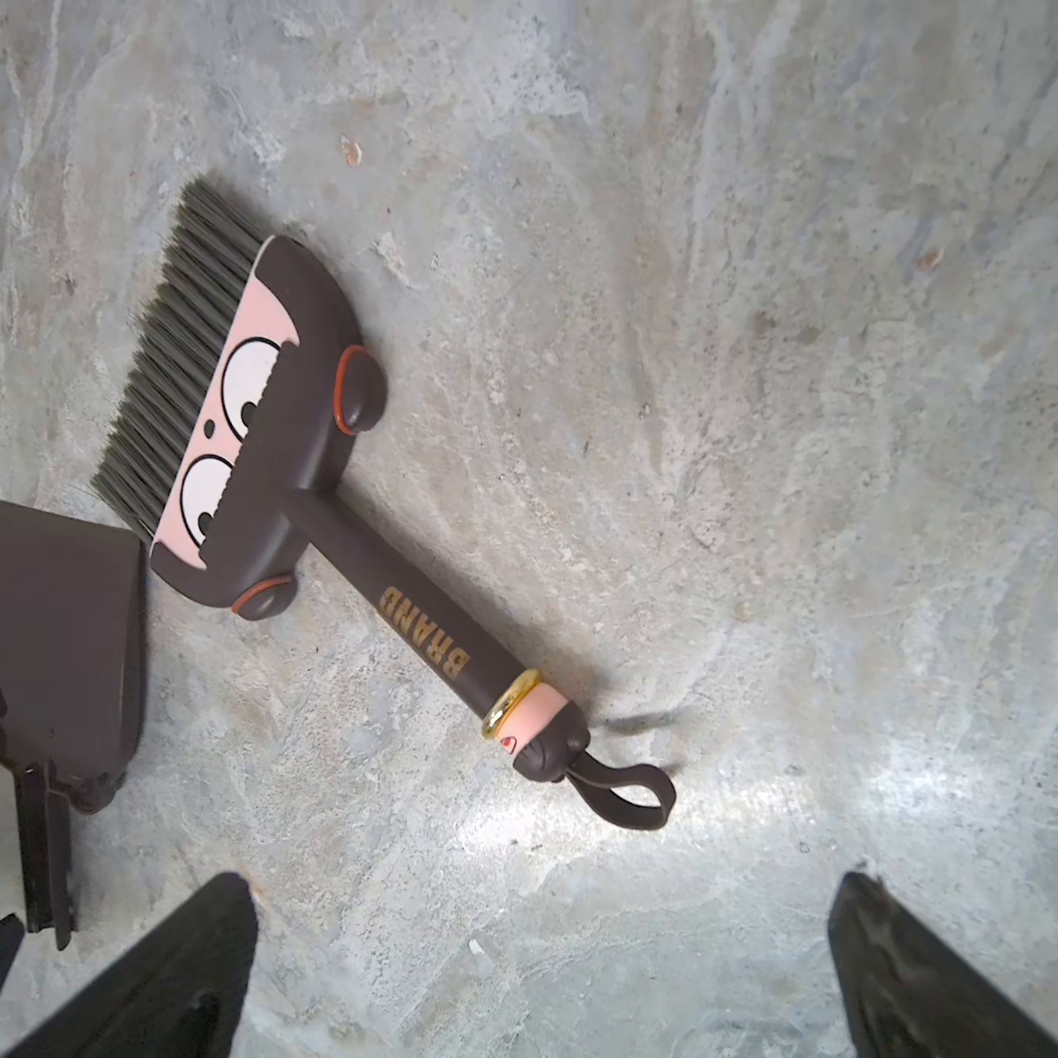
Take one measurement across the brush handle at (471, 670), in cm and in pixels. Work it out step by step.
Physical size ~ 18.5 cm
Edge pixels: (282, 510), (658, 828)
Apparent size = sqrt((658 - 282)**2 + (828 - 510)**2) = 492 px
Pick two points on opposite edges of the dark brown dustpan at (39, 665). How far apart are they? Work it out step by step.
Physical size ~ 23.5 cm
Edge pixels: (39, 510), (39, 929)
Apparent size = 929 - 510 = 419 px
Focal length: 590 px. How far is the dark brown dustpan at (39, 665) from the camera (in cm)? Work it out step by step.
Distance from the camera = focal length * physical size / apparent size = 590 * 23.5 / 419 = 33.1 cm
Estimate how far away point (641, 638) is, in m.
0.208
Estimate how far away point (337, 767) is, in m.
0.271
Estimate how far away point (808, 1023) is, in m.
0.202
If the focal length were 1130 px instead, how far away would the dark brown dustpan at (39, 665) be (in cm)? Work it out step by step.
Distance from the camera = focal length * physical size / apparent size = 1130 * 23.5 / 419 = 63.4 cm
